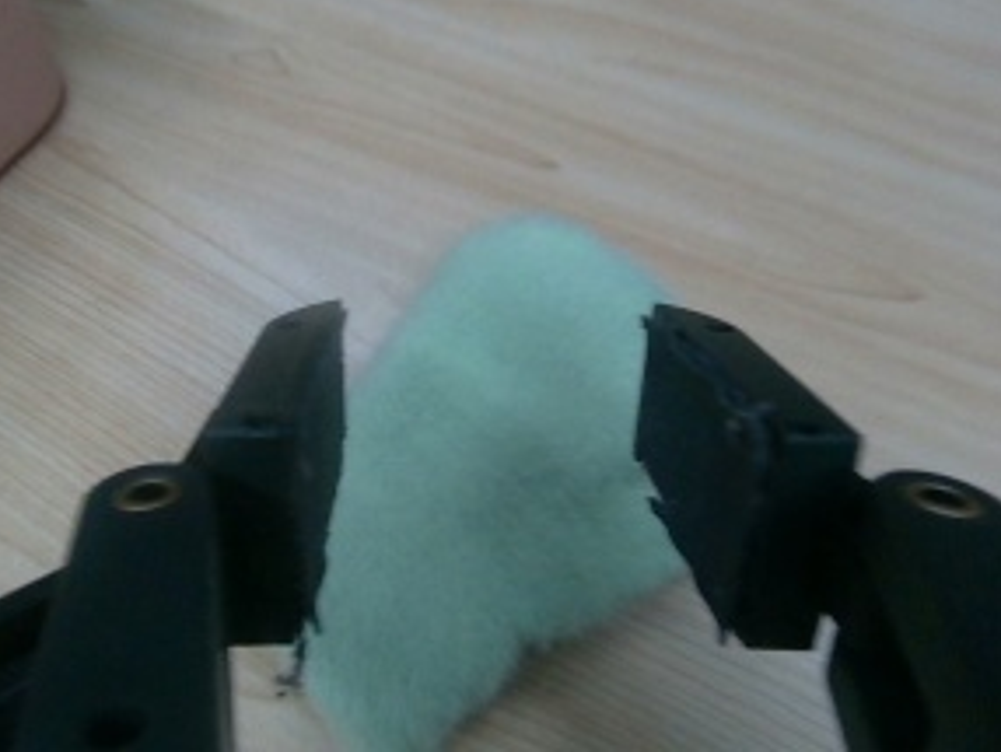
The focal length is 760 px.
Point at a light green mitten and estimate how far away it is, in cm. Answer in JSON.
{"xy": [498, 536], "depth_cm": 14.6}
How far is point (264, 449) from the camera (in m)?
0.072
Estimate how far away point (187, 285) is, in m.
0.203
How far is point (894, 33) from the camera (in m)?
0.240
